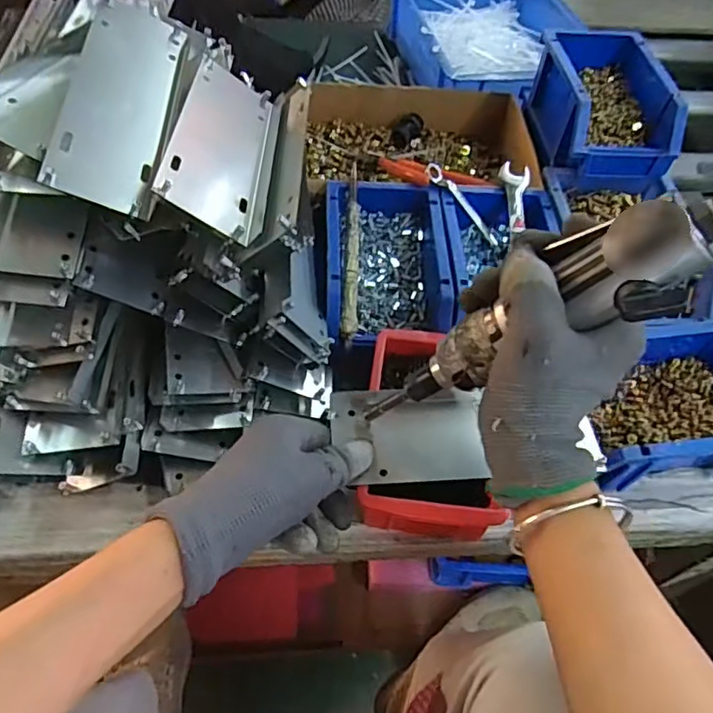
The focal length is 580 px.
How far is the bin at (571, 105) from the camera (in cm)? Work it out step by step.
Edge pixels: (525, 110), (687, 110)
True span ≈ 15.8 cm
Apparent span = 687 - 525 = 162 px
Depth = focal length · true span / apparent span = 580 · 15.8 / 162 = 56.6 cm
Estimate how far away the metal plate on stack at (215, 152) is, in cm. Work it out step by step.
Edge pixels: (249, 86), (197, 220)
True span ≈ 9.8 cm
Apparent span = √((249 - 197)² + (220 - 86)²) = 144 px
Depth = focal length · true span / apparent span = 580 · 9.8 / 144 = 39.5 cm
